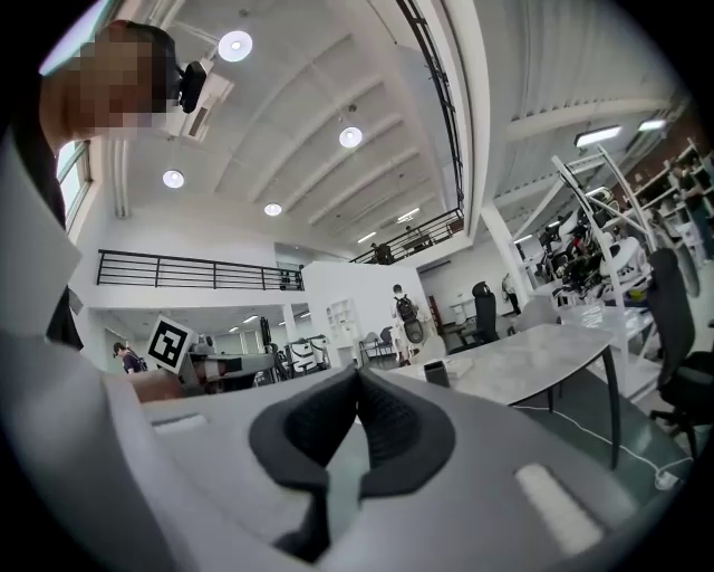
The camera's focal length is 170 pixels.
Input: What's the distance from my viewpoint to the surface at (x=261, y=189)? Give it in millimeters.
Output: 5194 millimeters
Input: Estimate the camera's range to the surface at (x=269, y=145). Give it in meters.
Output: 3.967 meters
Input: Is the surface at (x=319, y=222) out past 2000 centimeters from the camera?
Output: no
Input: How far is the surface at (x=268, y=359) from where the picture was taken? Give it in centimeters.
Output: 23.1 centimeters
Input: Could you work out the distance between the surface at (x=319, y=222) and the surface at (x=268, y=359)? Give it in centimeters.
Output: 868.6 centimeters
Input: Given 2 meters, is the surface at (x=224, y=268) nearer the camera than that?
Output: no
